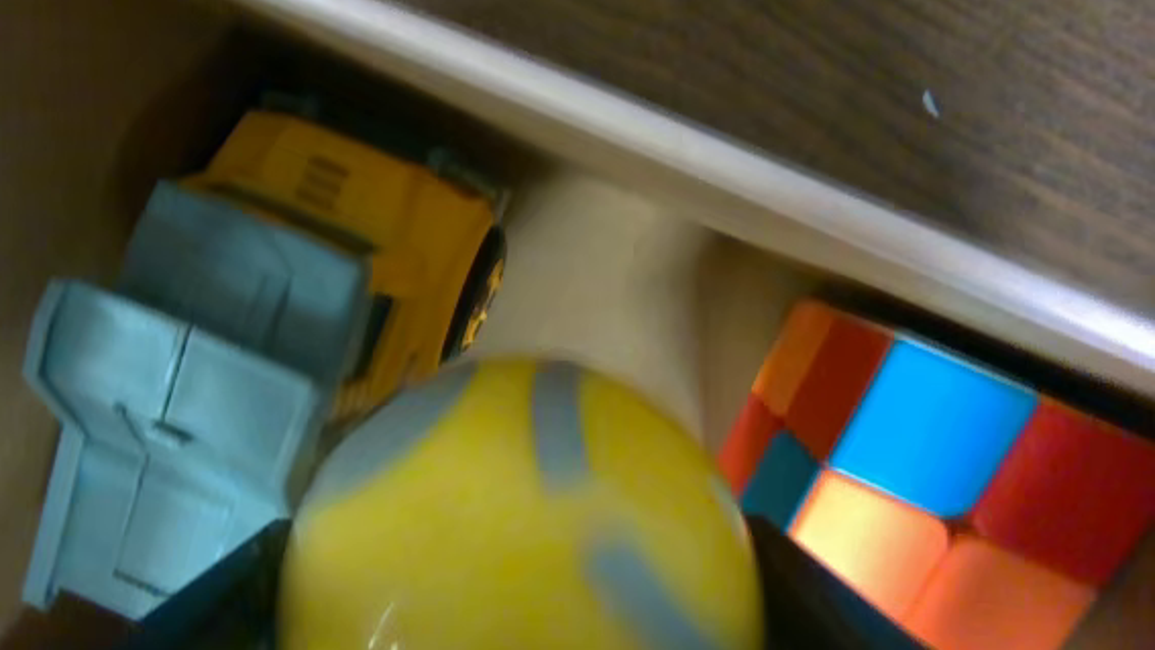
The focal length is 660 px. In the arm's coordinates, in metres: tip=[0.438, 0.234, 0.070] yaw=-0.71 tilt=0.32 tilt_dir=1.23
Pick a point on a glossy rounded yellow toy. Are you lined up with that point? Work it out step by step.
Glossy rounded yellow toy: pixel (518, 551)
Spot straight below the gripper: (534, 410)
Gap right in the picture ≈ 0.005 m, ignoring height (the point only appears left of the landing spot because of the viewpoint)
Gap up in the picture ≈ 0.014 m, ignoring height (the point only appears below the landing spot because of the viewpoint)
Picture right, in the arm's axes = (cos(yaw), sin(yaw)) = (cos(-0.71), sin(-0.71)) = (0.758, -0.652)
Picture up, in the arm's axes = (-sin(yaw), cos(yaw)) = (0.652, 0.758)
Move = gap right * picture right + gap up * picture up = 0.005 * (0.758, -0.652) + 0.014 * (0.652, 0.758) = (0.013, 0.007) m
Goal = tip + move = (0.438, 0.234) + (0.013, 0.007) = (0.451, 0.241) m
Length of the move = sqrt(0.013^2 + 0.007^2) = 0.015 m
Lined up (within 0.02 m)? 0.015 < 0.02, so yes
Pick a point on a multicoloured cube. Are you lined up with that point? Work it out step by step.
Multicoloured cube: pixel (962, 492)
Spot straight below the gripper: (534, 410)
Gap right in the picture ≈ 0.075 m
Gap up in the picture ≈ 0.004 m
Picture right, in the arm's axes = (cos(yaw), sin(yaw)) = (cos(-0.71), sin(-0.71)) = (0.758, -0.652)
Picture up, in the arm's axes = (-sin(yaw), cos(yaw)) = (0.652, 0.758)
Move = gap right * picture right + gap up * picture up = 0.075 * (0.758, -0.652) + 0.004 * (0.652, 0.758) = (0.059, -0.046) m
Goal = tip + move = (0.438, 0.234) + (0.059, -0.046) = (0.497, 0.188) m
Length of the move = sqrt(0.059^2 + (-0.046)^2) = 0.075 m
Lined up (within 0.02 m)? 0.075 >= 0.02, so no
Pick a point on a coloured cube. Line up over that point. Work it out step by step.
Coloured cube: pixel (1066, 506)
Spot straight below the gripper: (534, 410)
Gap right in the picture ≈ 0.090 m
Gap up in the picture ≈ 0.002 m
Picture right, in the arm's axes = (cos(yaw), sin(yaw)) = (cos(-0.71), sin(-0.71)) = (0.758, -0.652)
Picture up, in the arm's axes = (-sin(yaw), cos(yaw)) = (0.652, 0.758)
Move = gap right * picture right + gap up * picture up = 0.090 * (0.758, -0.652) + 0.002 * (0.652, 0.758) = (0.070, -0.057) m
Goal = tip + move = (0.438, 0.234) + (0.070, -0.057) = (0.508, 0.177) m
Length of the move = sqrt(0.070^2 + (-0.057)^2) = 0.090 m
Already lined up (within 0.02 m)? 0.090 >= 0.02, so no
